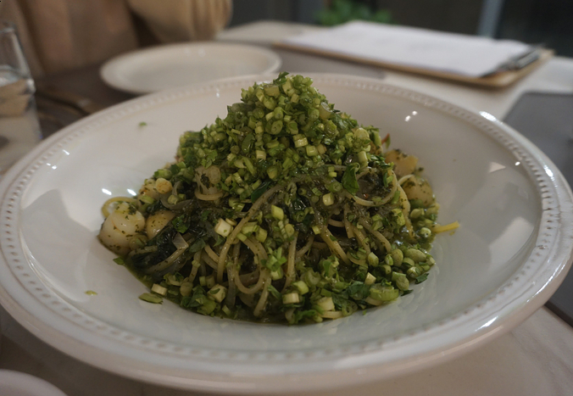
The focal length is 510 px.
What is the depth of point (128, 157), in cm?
33.0
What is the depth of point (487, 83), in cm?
45.5
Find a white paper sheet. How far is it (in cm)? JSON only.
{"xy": [414, 47], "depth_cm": 54.9}
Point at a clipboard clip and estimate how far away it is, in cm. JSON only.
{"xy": [519, 61], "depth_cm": 48.3}
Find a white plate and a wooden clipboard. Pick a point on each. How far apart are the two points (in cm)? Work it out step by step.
White plate: at (185, 65), depth ≈ 51.3 cm
Wooden clipboard: at (453, 77), depth ≈ 47.3 cm
Difference in the image plane ≈ 25.9 cm
Depth difference = 51.3 - 47.3 = 4.0 cm
Straight-line distance = √(difference in the image plane² + depth difference²) = √(25.9² + 4.0²) = 26.2 cm
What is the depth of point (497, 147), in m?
0.298
